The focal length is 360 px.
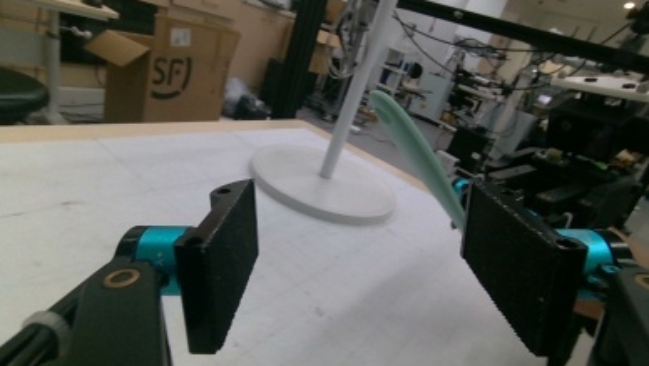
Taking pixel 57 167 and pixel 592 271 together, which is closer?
pixel 592 271

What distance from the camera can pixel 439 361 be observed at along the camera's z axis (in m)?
0.274

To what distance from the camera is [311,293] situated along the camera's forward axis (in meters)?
0.302

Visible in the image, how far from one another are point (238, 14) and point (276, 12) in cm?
44.2

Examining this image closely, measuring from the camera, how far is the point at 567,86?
22.8 cm

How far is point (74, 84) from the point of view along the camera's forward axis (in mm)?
2309

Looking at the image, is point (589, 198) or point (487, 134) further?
point (487, 134)

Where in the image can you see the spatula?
(415, 156)

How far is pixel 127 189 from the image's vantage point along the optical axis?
1.167 ft

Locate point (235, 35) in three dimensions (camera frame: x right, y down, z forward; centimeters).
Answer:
(-47.4, -78.0, 193.1)

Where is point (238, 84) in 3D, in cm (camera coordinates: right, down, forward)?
(-60.4, -69.2, 255.8)

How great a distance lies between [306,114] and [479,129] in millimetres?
1539

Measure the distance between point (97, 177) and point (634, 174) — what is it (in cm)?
44.7

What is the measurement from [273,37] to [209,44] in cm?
171.6

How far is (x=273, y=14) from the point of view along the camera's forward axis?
3.290 m

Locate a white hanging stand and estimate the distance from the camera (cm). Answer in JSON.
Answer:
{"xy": [323, 189], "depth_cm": 46.6}

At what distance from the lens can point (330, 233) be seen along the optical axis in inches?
15.67

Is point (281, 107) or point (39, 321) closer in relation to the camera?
point (39, 321)

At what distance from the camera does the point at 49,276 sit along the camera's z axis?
238 millimetres
